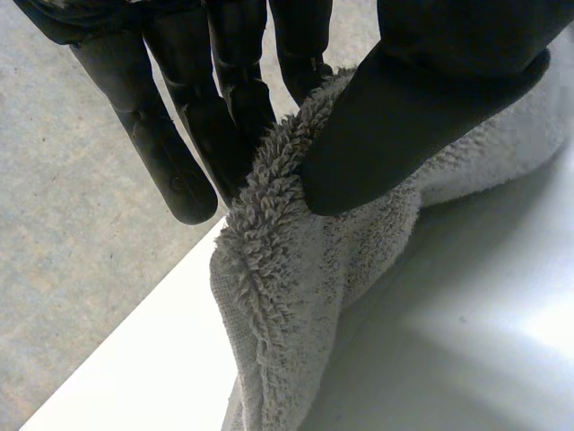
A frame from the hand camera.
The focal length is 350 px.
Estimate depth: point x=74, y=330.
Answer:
approximately 622 mm
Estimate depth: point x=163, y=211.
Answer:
approximately 687 mm
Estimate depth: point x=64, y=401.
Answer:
approximately 560 mm
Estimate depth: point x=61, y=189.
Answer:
approximately 609 mm
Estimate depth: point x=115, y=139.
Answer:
approximately 645 mm
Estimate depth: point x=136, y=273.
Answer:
approximately 666 mm
